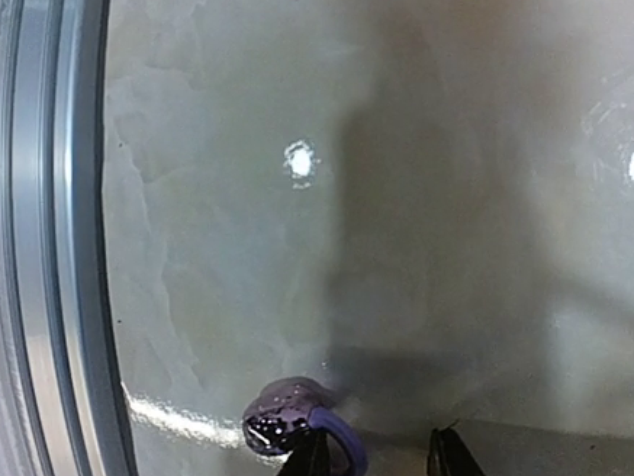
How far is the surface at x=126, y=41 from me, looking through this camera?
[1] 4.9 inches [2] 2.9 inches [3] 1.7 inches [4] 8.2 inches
1
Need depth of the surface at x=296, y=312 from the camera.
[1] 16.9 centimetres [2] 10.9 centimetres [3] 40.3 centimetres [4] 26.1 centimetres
2
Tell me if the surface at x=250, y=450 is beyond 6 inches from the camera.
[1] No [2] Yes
1
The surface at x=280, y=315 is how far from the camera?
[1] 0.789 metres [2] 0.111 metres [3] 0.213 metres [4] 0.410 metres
2
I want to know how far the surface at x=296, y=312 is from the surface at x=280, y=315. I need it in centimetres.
0.4 centimetres
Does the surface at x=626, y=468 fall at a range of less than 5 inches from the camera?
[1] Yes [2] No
1
